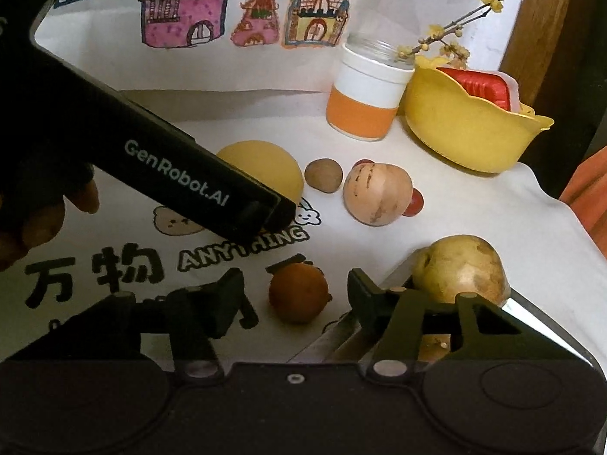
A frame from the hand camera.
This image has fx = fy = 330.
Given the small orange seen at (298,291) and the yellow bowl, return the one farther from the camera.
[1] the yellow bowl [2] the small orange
[1]

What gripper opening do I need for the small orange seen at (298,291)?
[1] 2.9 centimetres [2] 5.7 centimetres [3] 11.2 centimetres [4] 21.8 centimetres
[1]

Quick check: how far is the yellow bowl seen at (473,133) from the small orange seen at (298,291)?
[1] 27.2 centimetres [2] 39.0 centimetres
[1]

